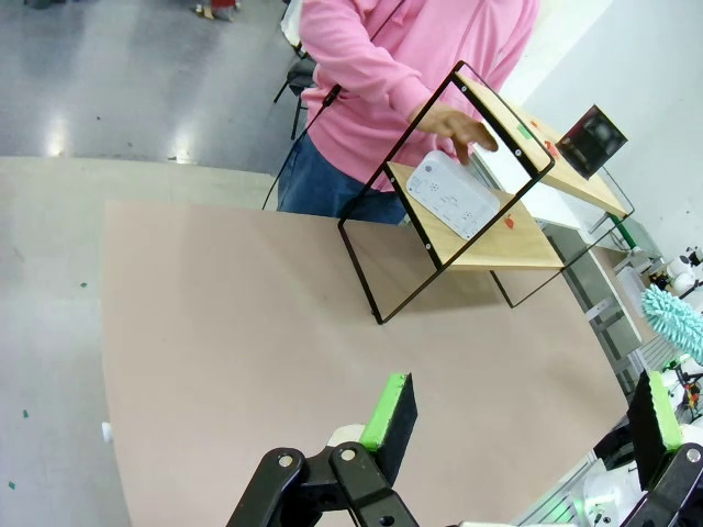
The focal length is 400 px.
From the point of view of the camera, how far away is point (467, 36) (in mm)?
625

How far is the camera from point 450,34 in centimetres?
61.4

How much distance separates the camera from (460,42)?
629mm
